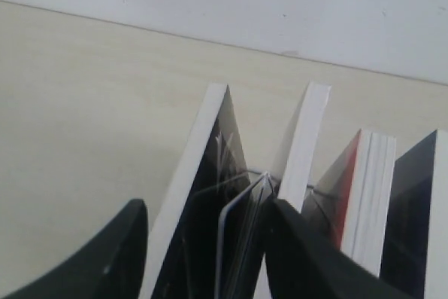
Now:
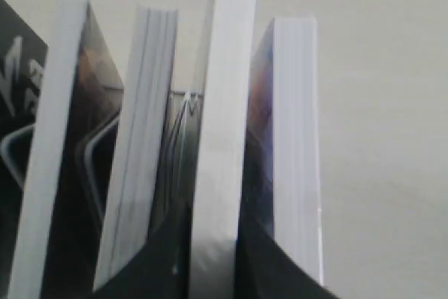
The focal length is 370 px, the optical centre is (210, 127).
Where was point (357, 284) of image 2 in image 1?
out of view
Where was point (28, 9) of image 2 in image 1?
[195, 96]
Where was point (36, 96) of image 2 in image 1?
[229, 178]
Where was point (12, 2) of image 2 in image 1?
[183, 89]
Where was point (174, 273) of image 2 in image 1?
on the gripper
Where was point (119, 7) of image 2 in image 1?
[271, 103]
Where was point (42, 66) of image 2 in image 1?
[236, 154]
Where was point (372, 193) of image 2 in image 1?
out of view
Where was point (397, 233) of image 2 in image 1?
out of view
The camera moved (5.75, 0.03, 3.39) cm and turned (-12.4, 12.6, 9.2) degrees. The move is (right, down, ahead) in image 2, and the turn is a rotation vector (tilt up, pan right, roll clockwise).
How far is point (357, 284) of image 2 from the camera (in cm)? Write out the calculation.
In image 1: out of view, so can't triangulate
Estimated depth ~ 33.2 cm
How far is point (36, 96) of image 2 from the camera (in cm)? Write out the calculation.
In image 1: (229, 178)
Lens distortion: small
Without the rotation = (229, 178) rotated by (12.4, -12.6, -9.2) degrees = (149, 101)
Disparity in x = 149 - 36 = 113 px
Pixels from centre = 149 - 210 = -61 px
Depth = (focal length * move right - pixels from centre * move ahead) / disparity = (370 * 5.75 - (-61) * 3.39) / 113 = (2127.5 - (-206.79)) / 113 = 2334.29 / 113 = 20.7 cm
